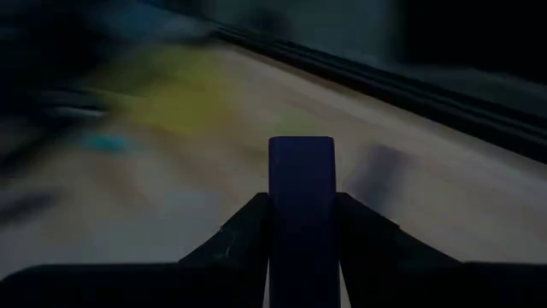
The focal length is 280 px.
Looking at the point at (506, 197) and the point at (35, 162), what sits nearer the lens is the point at (506, 197).
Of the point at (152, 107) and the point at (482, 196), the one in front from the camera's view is the point at (482, 196).
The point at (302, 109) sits 0.391 m from the camera.
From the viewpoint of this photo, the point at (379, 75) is 0.374 m away.
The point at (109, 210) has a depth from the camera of 0.357 m.
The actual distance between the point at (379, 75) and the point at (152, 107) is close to 0.344 m.
